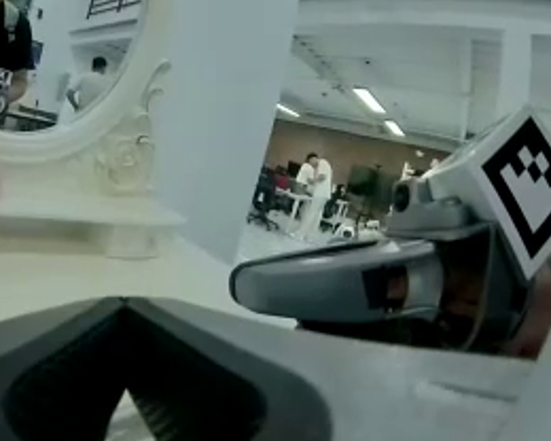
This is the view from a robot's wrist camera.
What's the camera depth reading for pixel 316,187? 4.79 metres
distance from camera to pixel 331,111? 5.01 metres
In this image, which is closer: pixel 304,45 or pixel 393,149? pixel 304,45
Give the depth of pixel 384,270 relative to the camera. 0.17 metres
